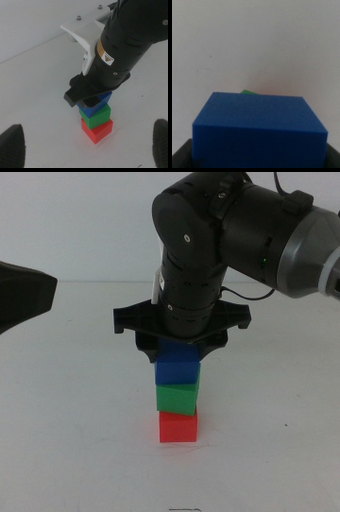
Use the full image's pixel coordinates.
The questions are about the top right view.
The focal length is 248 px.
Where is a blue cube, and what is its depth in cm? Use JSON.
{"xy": [260, 141], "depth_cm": 10.1}
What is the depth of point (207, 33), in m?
0.240
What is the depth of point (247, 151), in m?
0.102
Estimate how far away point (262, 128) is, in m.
0.101
